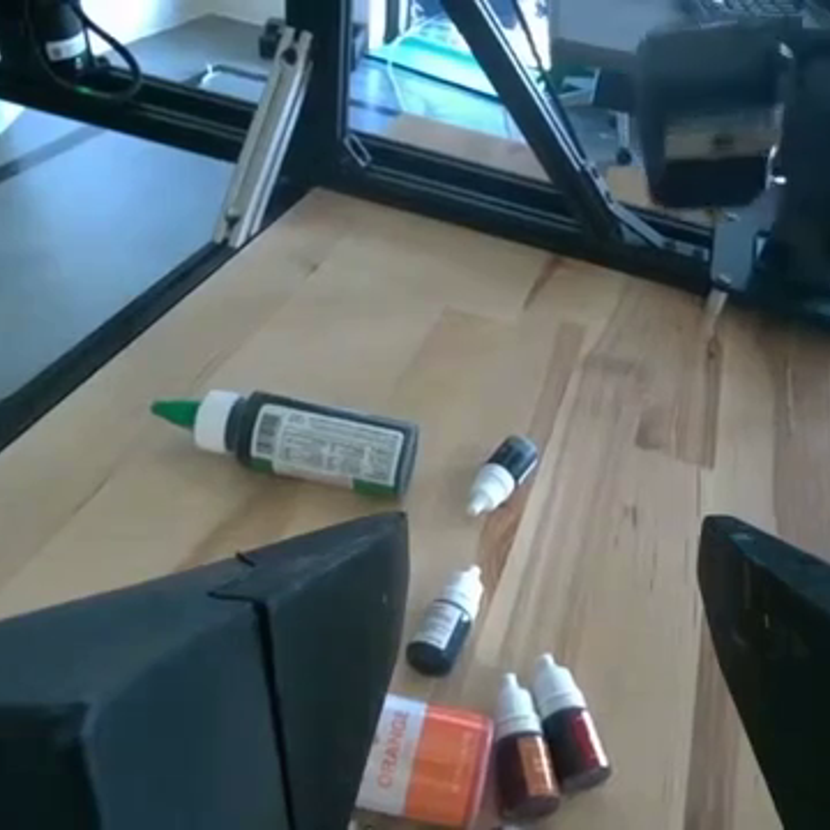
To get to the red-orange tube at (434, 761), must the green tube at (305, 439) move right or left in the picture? right
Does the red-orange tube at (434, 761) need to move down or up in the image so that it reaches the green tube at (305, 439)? up
